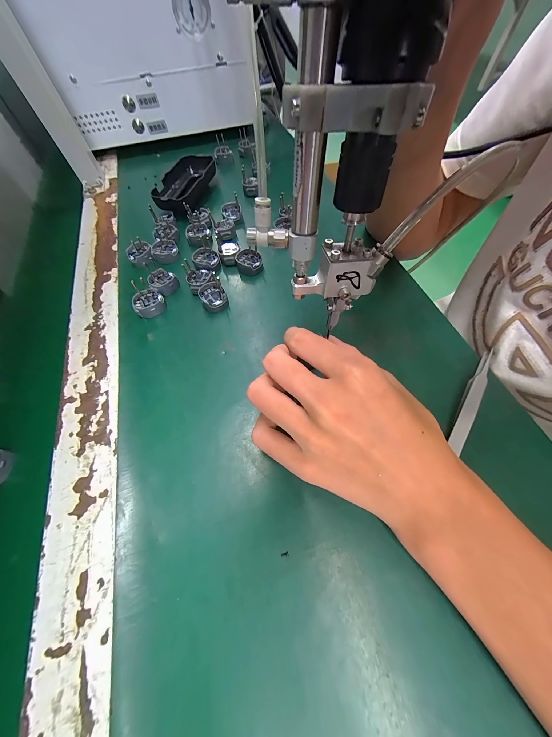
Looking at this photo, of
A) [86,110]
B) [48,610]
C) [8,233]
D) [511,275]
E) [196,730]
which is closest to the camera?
[196,730]

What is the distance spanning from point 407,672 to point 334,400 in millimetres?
139

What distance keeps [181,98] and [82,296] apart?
370 mm

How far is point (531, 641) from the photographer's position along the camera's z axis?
0.101 metres

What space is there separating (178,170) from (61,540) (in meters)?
0.425

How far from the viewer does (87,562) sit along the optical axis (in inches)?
5.87

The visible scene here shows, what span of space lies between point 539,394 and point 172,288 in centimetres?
35.9

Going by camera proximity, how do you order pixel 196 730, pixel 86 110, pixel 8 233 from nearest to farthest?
1. pixel 196 730
2. pixel 86 110
3. pixel 8 233

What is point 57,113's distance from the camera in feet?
1.069

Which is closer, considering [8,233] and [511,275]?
[511,275]

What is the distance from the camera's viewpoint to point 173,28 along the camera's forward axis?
1.049 feet

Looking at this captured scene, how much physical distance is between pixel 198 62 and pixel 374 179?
1.468 feet

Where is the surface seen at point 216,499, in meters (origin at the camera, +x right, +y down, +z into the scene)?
(-0.041, 0.090, 0.168)

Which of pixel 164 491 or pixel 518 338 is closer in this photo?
pixel 164 491

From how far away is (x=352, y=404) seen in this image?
0.387 feet

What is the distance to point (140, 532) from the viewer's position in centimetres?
15.5

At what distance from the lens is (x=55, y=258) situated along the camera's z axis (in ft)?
3.030

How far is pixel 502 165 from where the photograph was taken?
215 mm

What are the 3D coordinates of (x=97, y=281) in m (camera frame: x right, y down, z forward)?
(-0.197, -0.096, 0.268)

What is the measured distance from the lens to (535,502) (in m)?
0.159

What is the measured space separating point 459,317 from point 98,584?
40.7cm

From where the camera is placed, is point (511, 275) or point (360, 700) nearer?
point (360, 700)

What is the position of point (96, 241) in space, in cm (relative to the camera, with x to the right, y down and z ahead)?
(-22.5, -15.9, 30.5)
